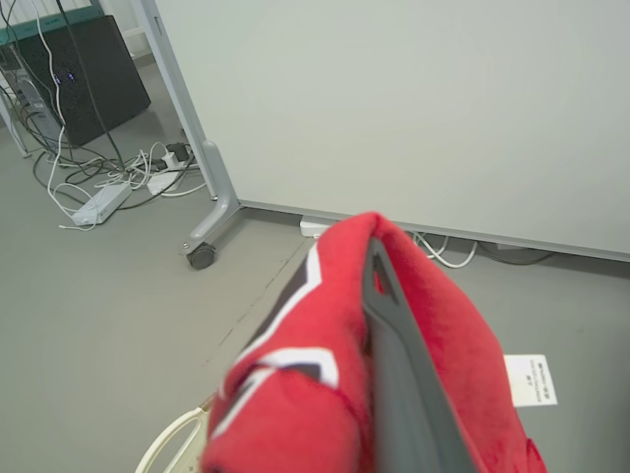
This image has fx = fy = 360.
- the black box @ <93, 69> distance from viewpoint (m): 1.808
- depth reading for the point at <393, 17> (m): 0.513
- depth reading for the point at <618, 321> (m): 0.557
- dist the point at <383, 4> to the black box @ <93, 69> (m): 1.804
